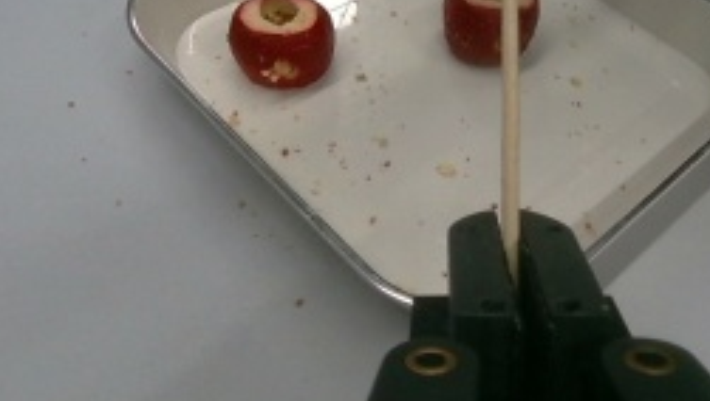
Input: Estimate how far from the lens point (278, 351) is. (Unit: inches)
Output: Approximately 5.5 inches.
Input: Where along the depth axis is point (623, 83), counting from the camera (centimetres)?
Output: Approximately 18.7 centimetres.
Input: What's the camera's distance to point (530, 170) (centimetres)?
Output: Approximately 16.6 centimetres.
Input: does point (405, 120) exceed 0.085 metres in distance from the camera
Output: Yes.
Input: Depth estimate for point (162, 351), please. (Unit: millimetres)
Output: Approximately 140 millimetres.
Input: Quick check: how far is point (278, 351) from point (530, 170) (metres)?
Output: Approximately 0.082 metres.
